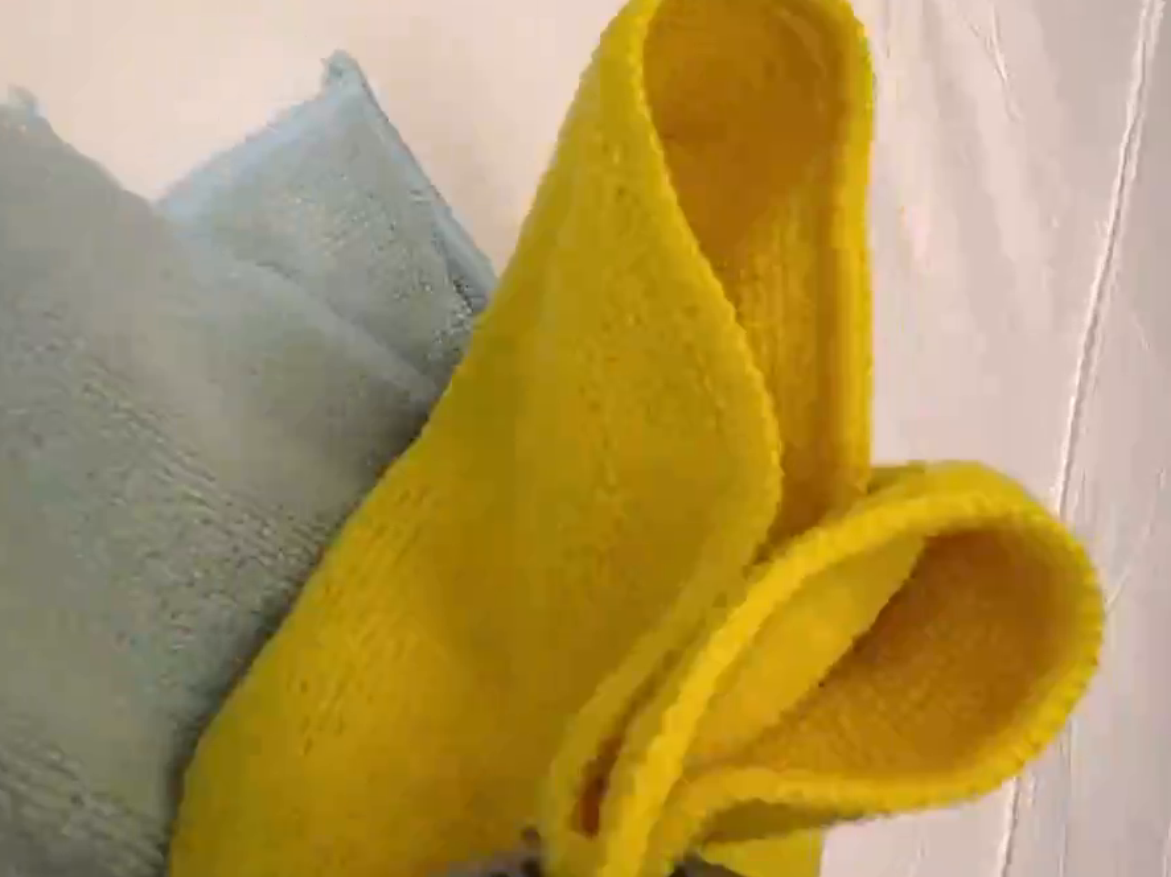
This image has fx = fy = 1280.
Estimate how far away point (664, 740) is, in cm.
11.1
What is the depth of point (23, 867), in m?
0.128
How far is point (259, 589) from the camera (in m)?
0.158
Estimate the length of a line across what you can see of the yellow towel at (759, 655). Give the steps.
Physical size ≈ 7.3 cm
Edges: (404, 453), (993, 789)
Size in pixels = √((993 − 404)² + (789 − 453)²) = 678 px
